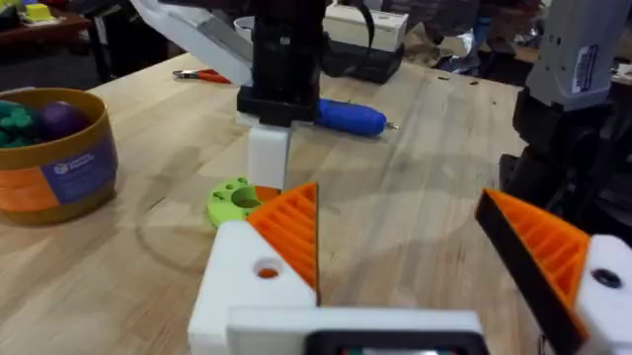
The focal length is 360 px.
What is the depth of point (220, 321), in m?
0.109
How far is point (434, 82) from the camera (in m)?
0.838
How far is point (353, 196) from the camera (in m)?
0.462
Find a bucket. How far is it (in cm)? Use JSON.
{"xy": [57, 173], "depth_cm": 34.1}
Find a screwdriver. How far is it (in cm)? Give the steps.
Location: (354, 118)
Edge pixels: (355, 133), (361, 106)
Span in pixels = sqrt((361 - 355)**2 + (133 - 106)**2) = 28 px
True span ~ 4.4 cm
Depth = focal length * true span / span in pixels = 360 * 4.4 / 28 = 56.6 cm
